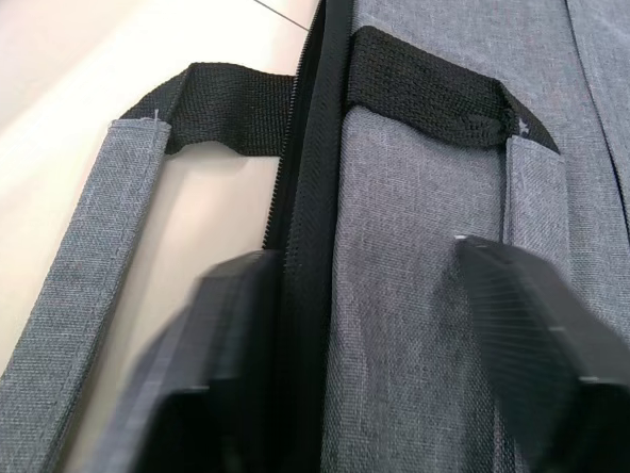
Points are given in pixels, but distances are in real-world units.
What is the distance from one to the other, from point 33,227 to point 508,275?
0.105 metres

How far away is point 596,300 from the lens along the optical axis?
10.5 cm

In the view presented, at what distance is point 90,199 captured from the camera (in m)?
0.102

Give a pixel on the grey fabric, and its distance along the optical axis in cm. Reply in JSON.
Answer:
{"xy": [427, 218], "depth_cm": 10.2}

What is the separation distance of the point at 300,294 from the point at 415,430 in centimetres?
3.5

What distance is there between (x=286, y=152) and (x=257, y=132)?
0.044ft

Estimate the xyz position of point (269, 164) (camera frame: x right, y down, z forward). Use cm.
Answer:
(-1.3, -2.1, 12.4)

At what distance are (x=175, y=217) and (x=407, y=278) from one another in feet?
0.198

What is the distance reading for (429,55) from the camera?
0.405ft

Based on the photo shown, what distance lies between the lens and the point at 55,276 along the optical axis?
0.092m

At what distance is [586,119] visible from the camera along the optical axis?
13.5cm

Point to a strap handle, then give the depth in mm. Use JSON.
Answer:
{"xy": [98, 263], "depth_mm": 95}

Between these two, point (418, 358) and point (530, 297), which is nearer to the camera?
point (530, 297)

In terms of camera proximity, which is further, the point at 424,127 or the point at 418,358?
the point at 424,127

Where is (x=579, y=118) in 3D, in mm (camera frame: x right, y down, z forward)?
(87, -38, 134)

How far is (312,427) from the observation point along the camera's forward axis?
75 mm

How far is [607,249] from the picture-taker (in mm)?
111

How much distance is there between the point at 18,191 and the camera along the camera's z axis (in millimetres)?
103

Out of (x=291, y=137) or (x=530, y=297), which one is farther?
(x=291, y=137)
